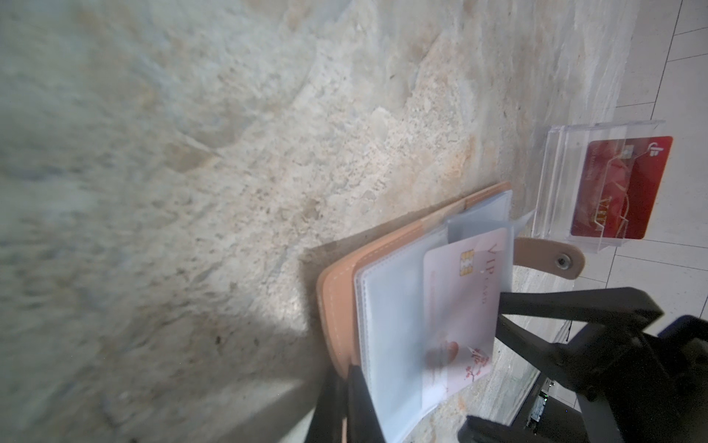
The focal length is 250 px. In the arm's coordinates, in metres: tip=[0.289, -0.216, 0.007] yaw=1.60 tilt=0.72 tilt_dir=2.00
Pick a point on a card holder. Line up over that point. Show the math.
Card holder: pixel (336, 299)
Going straight down, the gripper lands at: (339, 374)
Offset right in the picture ≈ -0.005 m
Offset up in the picture ≈ 0.032 m
Picture right, in the arm's axes = (cos(yaw), sin(yaw)) = (cos(1.60), sin(1.60)) = (-0.029, 1.000)
Picture up, in the arm's axes = (-sin(yaw), cos(yaw)) = (-1.000, -0.029)
Move = offset right × picture right + offset up × picture up = -0.005 × (-0.029, 1.000) + 0.032 × (-1.000, -0.029) = (-0.032, -0.006) m
Goal = tip + move = (0.289, -0.216) + (-0.032, -0.006) = (0.257, -0.222) m
Distance to move = √((-0.032)² + (-0.006)²) = 0.033 m
Lined up to begin with (within 0.02 m)? 0.033 ≥ 0.02, so no
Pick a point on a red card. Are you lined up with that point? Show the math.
Red card: pixel (620, 187)
Going straight down, the gripper lands at: (339, 374)
Offset right in the picture ≈ 0.288 m
Offset up in the picture ≈ 0.060 m
Picture right, in the arm's axes = (cos(yaw), sin(yaw)) = (cos(1.60), sin(1.60)) = (-0.029, 1.000)
Picture up, in the arm's axes = (-sin(yaw), cos(yaw)) = (-1.000, -0.029)
Move = offset right × picture right + offset up × picture up = 0.288 × (-0.029, 1.000) + 0.060 × (-1.000, -0.029) = (-0.068, 0.286) m
Goal = tip + move = (0.289, -0.216) + (-0.068, 0.286) = (0.221, 0.070) m
Distance to move = √((-0.068)² + 0.286²) = 0.294 m
Lined up (within 0.02 m)? 0.294 ≥ 0.02, so no
